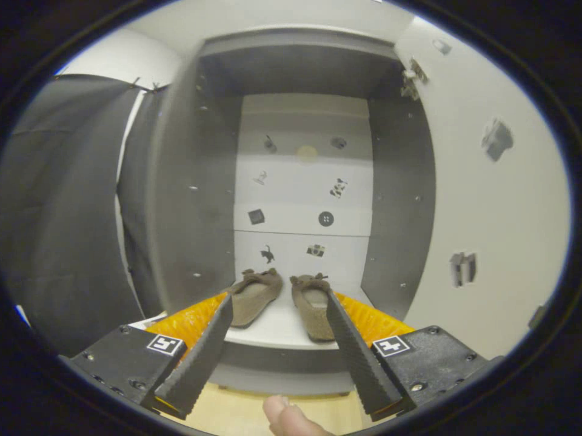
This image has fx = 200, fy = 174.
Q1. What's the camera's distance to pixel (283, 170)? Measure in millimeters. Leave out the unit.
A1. 451

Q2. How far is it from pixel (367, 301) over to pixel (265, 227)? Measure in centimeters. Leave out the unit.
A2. 31.6

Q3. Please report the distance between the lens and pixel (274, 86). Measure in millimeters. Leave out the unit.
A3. 398

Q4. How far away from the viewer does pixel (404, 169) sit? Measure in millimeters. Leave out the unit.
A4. 284

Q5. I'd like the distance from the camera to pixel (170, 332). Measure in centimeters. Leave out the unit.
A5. 7.4

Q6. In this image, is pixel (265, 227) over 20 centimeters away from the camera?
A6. yes

